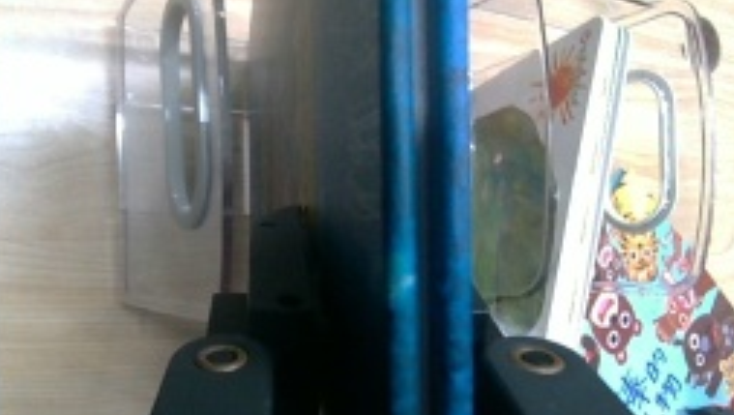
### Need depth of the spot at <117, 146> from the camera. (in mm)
309 mm.

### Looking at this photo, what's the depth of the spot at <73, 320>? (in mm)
289 mm.

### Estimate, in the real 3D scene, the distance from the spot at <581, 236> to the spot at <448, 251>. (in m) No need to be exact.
0.24 m.

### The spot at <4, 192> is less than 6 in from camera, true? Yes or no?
No.

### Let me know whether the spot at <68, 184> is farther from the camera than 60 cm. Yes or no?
No.

